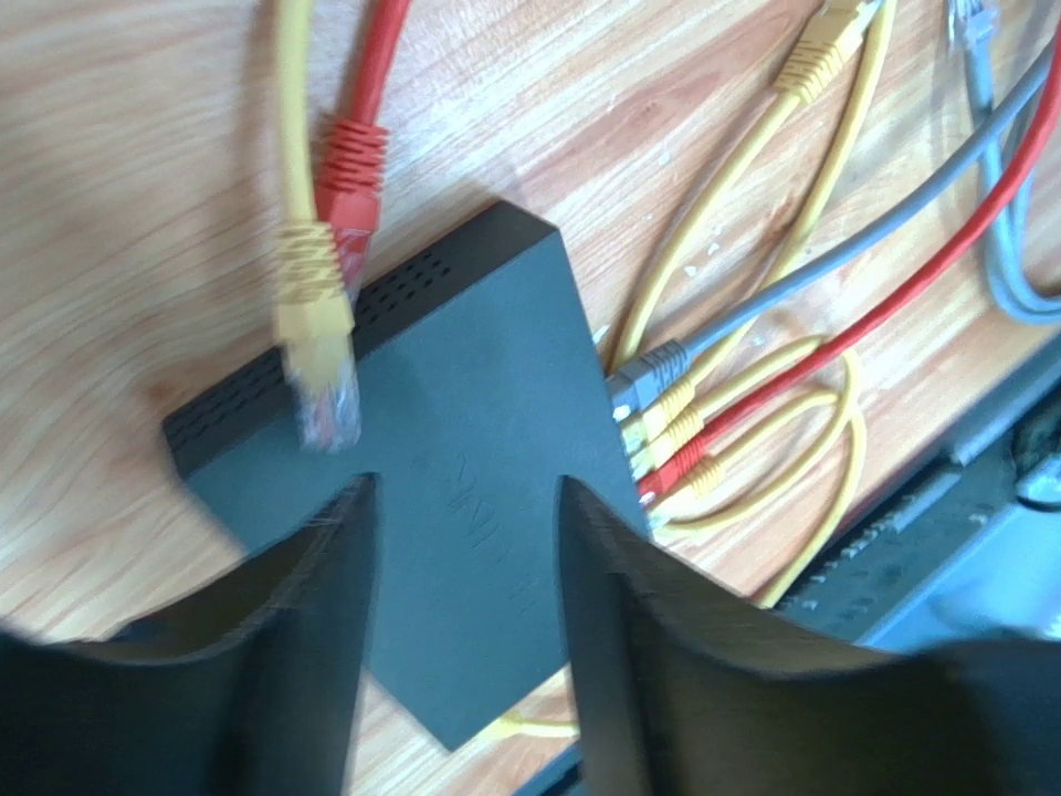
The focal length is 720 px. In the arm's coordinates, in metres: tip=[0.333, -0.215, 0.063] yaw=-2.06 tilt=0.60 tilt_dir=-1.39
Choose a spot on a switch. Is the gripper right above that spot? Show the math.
Switch: pixel (468, 498)
Spot straight below the gripper: (412, 432)
Error right in the picture ~ 0.016 m
Error up in the picture ~ -0.026 m
Picture right, in the arm's axes = (cos(yaw), sin(yaw)) = (cos(-2.06), sin(-2.06)) = (-0.470, -0.883)
Picture up, in the arm's axes = (-sin(yaw), cos(yaw)) = (0.883, -0.470)
Move = error right * picture right + error up * picture up = 0.016 * (-0.470, -0.883) + (-0.026) * (0.883, -0.470) = (-0.030, -0.002) m
New position = tip + move = (0.333, -0.215) + (-0.030, -0.002) = (0.303, -0.217) m
Length of the move = sqrt((-0.030)**2 + (-0.002)**2) = 0.030 m
Lined up (within 0.02 m)? 0.030 >= 0.02, so no
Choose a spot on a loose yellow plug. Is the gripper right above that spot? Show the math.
Loose yellow plug: pixel (318, 356)
Spot straight below the gripper: (412, 432)
Error right in the picture ~ -0.022 m
Error up in the picture ~ 0.029 m
Picture right, in the arm's axes = (cos(yaw), sin(yaw)) = (cos(-2.06), sin(-2.06)) = (-0.470, -0.883)
Picture up, in the arm's axes = (-sin(yaw), cos(yaw)) = (0.883, -0.470)
Move = error right * picture right + error up * picture up = -0.022 * (-0.470, -0.883) + 0.029 * (0.883, -0.470) = (0.036, 0.006) m
New position = tip + move = (0.333, -0.215) + (0.036, 0.006) = (0.369, -0.209) m
Length of the move = sqrt(0.036**2 + 0.006**2) = 0.036 m
Lined up (within 0.02 m)? 0.036 >= 0.02, so no
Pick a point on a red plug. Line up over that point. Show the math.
Red plug: pixel (347, 176)
Spot straight below the gripper: (412, 432)
Error right in the picture ~ -0.006 m
Error up in the picture ~ 0.058 m
Picture right, in the arm's axes = (cos(yaw), sin(yaw)) = (cos(-2.06), sin(-2.06)) = (-0.470, -0.883)
Picture up, in the arm's axes = (-sin(yaw), cos(yaw)) = (0.883, -0.470)
Move = error right * picture right + error up * picture up = -0.006 * (-0.470, -0.883) + 0.058 * (0.883, -0.470) = (0.054, -0.022) m
New position = tip + move = (0.333, -0.215) + (0.054, -0.022) = (0.387, -0.237) m
Length of the move = sqrt(0.054**2 + (-0.022)**2) = 0.058 m
Lined up already (within 0.02 m)? 0.058 >= 0.02, so no
